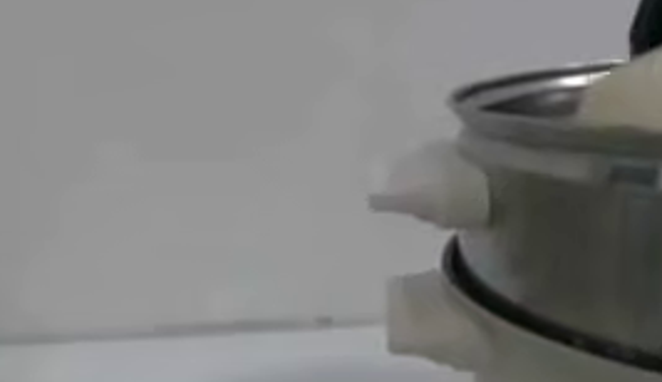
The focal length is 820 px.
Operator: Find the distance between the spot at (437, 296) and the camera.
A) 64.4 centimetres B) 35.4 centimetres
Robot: B
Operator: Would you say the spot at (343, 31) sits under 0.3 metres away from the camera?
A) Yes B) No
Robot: B
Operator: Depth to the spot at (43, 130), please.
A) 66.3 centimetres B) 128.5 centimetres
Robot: A
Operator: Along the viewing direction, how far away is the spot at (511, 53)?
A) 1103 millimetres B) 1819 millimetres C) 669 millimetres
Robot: C
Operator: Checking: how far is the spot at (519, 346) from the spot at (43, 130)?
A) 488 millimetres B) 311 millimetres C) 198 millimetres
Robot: A
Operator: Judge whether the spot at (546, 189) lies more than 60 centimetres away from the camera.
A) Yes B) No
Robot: B
